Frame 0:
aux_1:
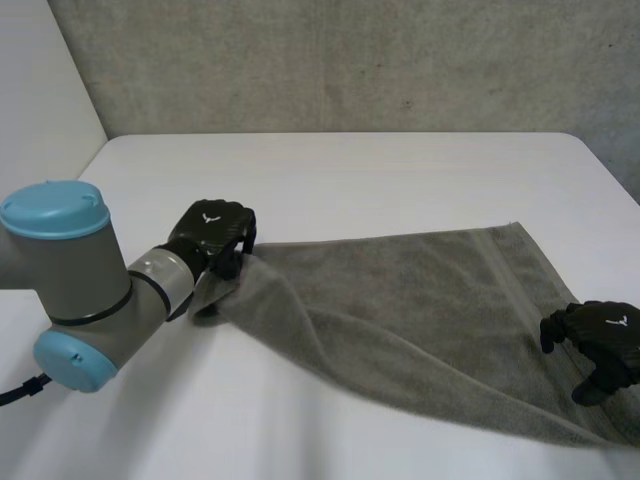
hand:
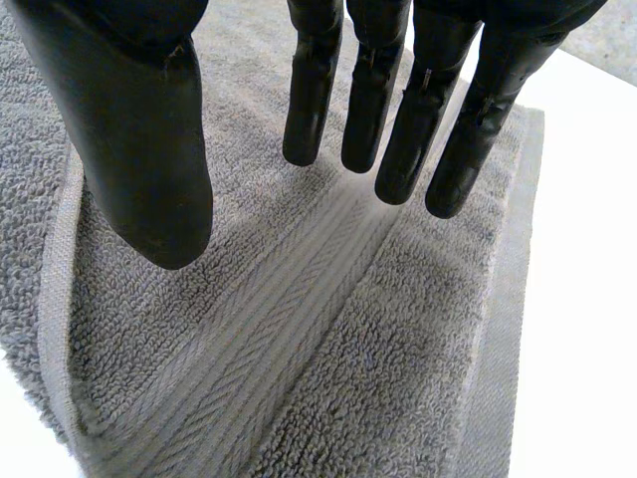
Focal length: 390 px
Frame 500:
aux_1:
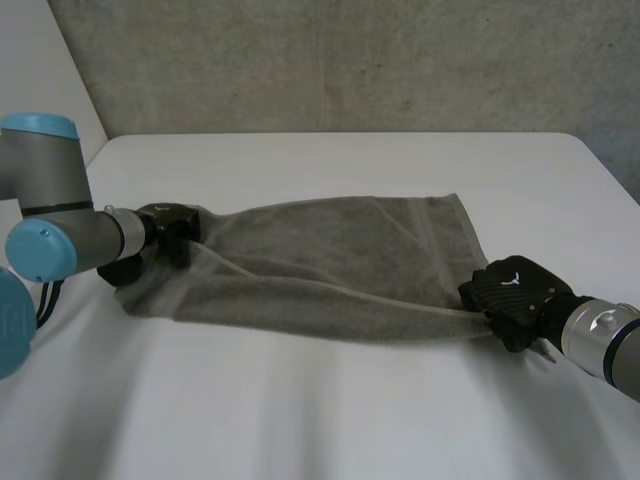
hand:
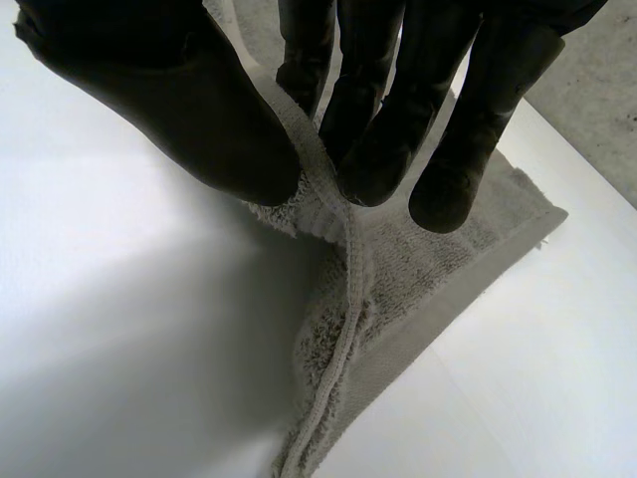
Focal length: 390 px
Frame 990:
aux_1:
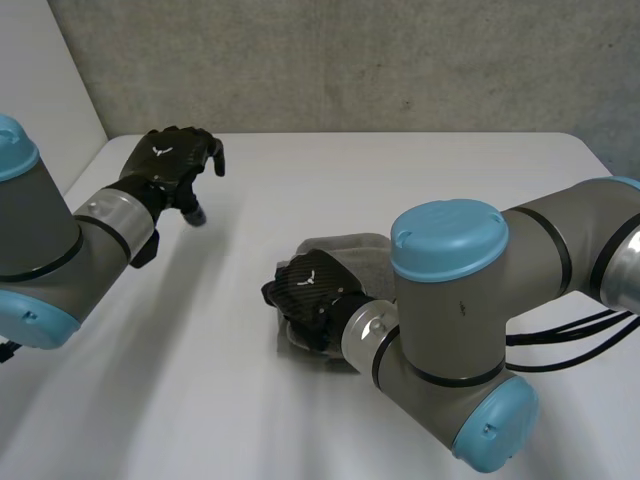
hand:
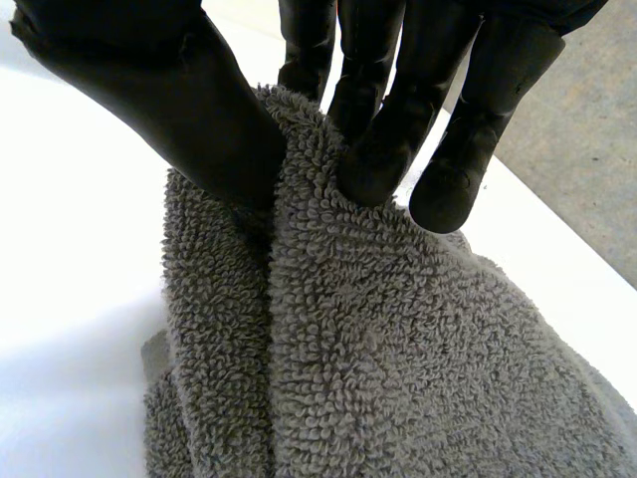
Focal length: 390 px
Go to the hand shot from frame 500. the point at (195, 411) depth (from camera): 14.1 cm
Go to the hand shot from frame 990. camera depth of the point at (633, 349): 42.8 cm
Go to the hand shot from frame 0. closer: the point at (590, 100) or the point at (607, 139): the point at (607, 139)
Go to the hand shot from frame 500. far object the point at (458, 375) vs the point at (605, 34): the point at (605, 34)
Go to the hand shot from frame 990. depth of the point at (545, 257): 50.5 cm
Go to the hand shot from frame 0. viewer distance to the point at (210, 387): 13.1 cm
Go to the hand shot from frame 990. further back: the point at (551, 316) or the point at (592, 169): the point at (592, 169)
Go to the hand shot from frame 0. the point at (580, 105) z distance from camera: 44.0 cm
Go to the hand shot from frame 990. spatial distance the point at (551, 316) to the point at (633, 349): 11.7 cm
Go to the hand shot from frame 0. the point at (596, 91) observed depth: 50.0 cm
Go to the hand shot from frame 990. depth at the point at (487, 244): 45.3 cm
